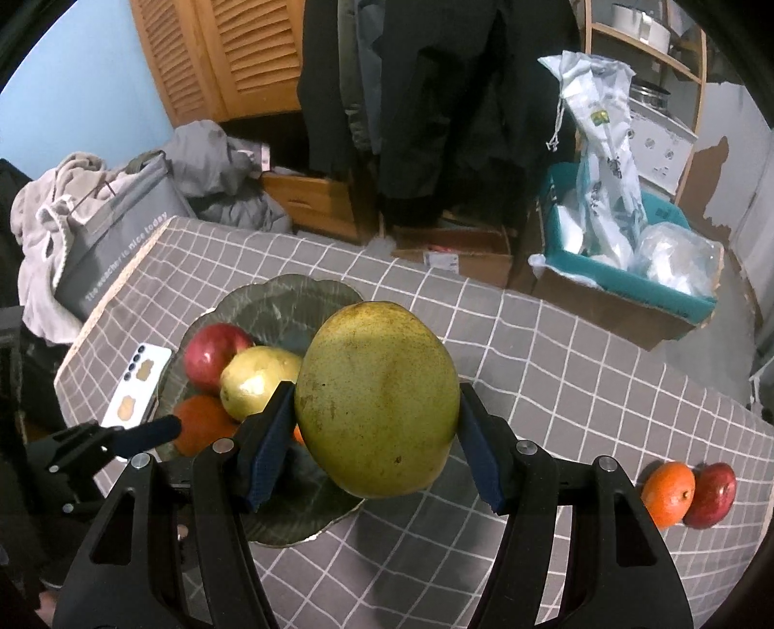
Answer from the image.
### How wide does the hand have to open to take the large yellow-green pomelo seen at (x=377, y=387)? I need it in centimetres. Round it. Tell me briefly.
In reality, the large yellow-green pomelo seen at (x=377, y=387) is 6 cm wide.

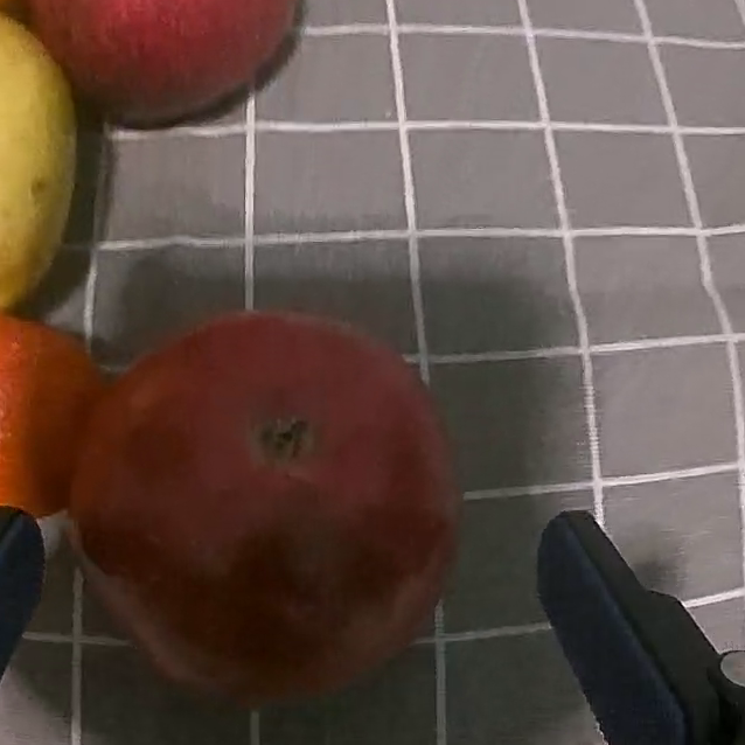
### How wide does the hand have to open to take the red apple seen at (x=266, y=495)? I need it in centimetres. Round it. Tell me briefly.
In reality, the red apple seen at (x=266, y=495) is 6 cm wide.

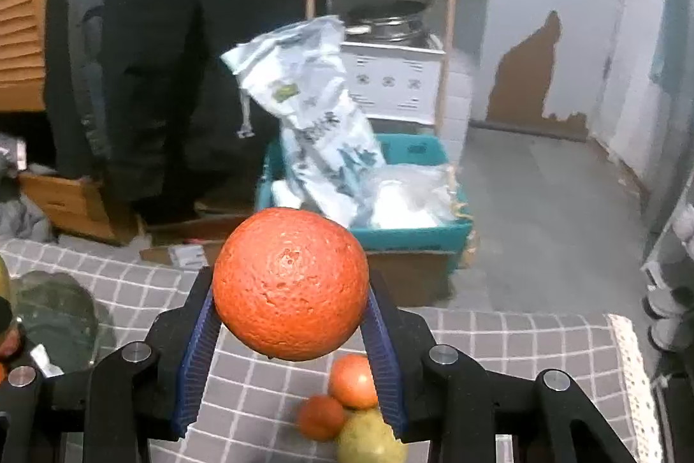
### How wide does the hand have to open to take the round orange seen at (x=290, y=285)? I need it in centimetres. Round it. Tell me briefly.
In reality, the round orange seen at (x=290, y=285) is 4 cm wide.

